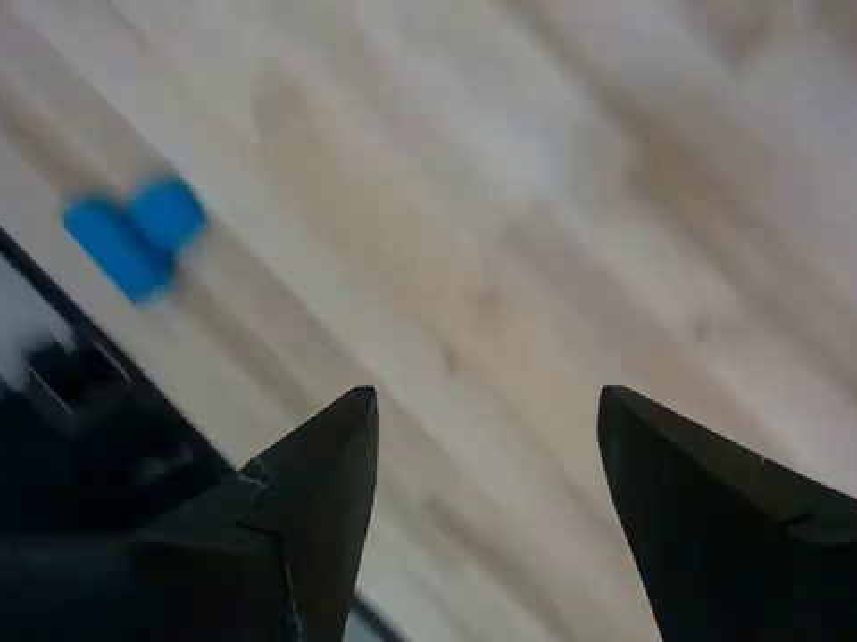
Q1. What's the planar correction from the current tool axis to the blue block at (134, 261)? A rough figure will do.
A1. left by 19 cm and down by 3 cm

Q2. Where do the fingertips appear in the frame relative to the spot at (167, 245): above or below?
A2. below

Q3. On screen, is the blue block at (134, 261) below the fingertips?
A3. no

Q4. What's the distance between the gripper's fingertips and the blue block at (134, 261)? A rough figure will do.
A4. 29 cm

